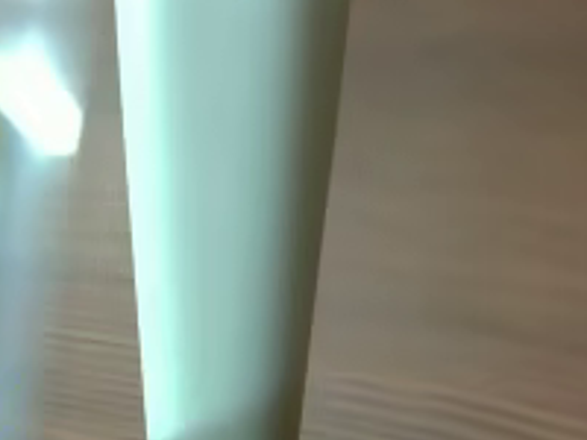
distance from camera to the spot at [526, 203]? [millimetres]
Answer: About 205mm from the camera.
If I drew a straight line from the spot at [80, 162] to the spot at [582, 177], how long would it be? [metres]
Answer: I'd say 0.136m.
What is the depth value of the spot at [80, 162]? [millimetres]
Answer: Around 265mm.
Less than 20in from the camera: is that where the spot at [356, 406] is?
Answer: yes
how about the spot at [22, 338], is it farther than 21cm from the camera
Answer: yes
